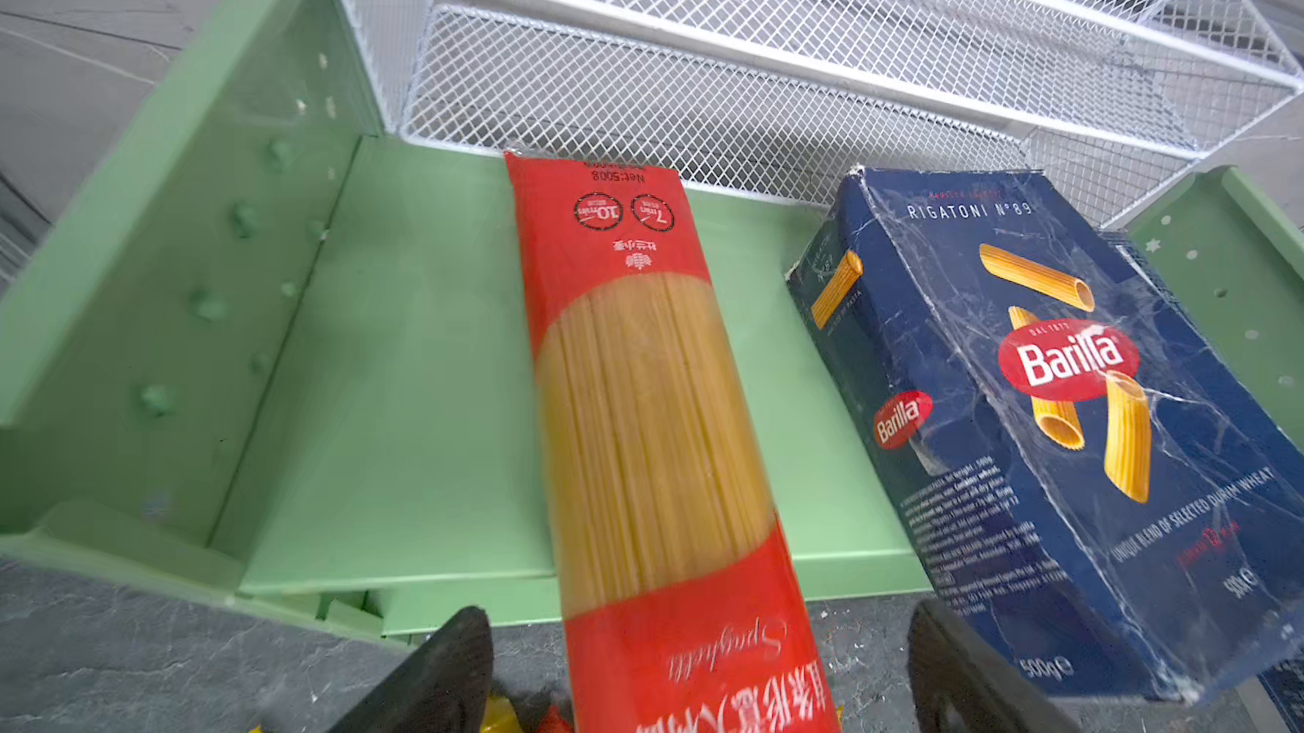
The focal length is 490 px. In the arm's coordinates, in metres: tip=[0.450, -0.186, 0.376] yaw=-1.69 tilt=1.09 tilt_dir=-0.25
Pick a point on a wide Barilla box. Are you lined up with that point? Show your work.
Wide Barilla box: at (1125, 526)
Where the gripper would land if lowered vertically: (649, 667)
Gap right in the picture ≈ 0.153 m
Gap up in the picture ≈ 0.037 m
Picture right, in the arm's axes = (cos(yaw), sin(yaw)) = (cos(-1.69), sin(-1.69)) = (-0.119, -0.993)
Picture up, in the arm's axes = (-sin(yaw), cos(yaw)) = (0.993, -0.119)
Move = gap right × picture right + gap up × picture up = 0.153 × (-0.119, -0.993) + 0.037 × (0.993, -0.119) = (0.019, -0.156) m
Target = tip + move = (0.450, -0.186) + (0.019, -0.156) = (0.469, -0.342) m
Distance to move = √(0.019² + (-0.156)²) = 0.157 m
Lined up (within 0.02 m)? 0.157 ≥ 0.02, so no
